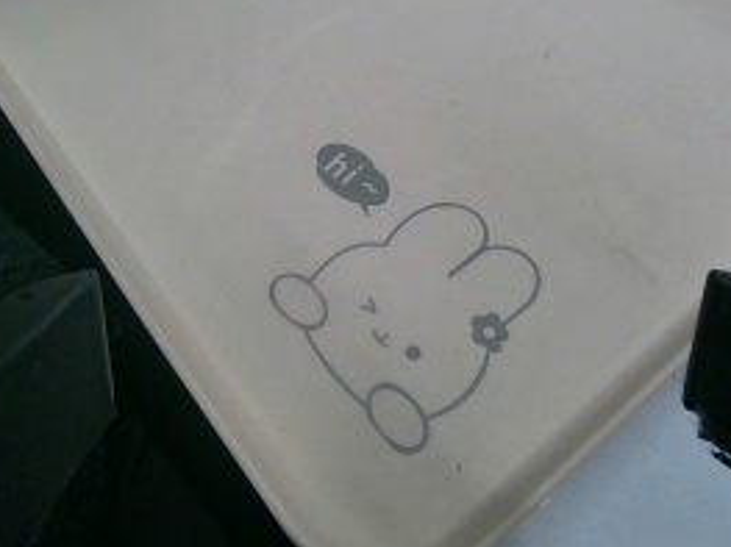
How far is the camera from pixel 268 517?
6.75 inches

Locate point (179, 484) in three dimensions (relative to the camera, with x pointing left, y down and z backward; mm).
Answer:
(56, 63, -180)

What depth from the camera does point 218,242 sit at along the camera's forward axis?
20.2cm

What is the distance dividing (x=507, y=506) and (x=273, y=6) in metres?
0.213

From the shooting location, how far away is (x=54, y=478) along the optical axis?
0.246ft

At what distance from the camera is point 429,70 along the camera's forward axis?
0.234 metres

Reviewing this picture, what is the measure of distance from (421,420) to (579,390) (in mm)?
46

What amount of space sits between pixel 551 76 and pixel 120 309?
0.179m

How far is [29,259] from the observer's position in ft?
0.724

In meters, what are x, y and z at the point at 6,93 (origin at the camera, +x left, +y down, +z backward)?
(0.143, -0.072, -0.232)

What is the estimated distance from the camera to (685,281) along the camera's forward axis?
18.9 cm

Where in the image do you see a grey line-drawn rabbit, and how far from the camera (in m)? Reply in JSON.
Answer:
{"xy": [407, 323], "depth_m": 0.186}

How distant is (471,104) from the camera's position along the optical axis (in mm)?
225

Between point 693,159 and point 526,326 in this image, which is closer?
point 526,326

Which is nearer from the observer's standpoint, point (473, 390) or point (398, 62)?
point (473, 390)

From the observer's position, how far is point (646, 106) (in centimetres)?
22.1

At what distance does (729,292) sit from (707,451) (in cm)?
10.1

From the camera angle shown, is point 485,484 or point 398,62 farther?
point 398,62
